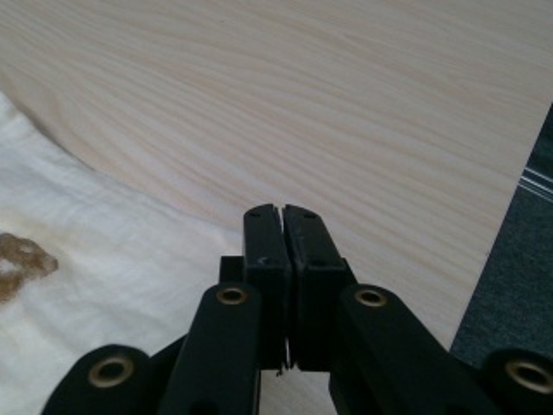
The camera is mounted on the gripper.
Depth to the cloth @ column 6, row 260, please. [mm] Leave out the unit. 143
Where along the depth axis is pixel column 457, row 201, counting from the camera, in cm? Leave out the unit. 19.2
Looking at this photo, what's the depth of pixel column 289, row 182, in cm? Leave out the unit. 18.8
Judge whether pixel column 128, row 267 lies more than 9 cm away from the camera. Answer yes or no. yes
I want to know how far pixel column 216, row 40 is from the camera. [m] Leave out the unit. 0.250
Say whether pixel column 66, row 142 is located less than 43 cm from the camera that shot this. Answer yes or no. yes
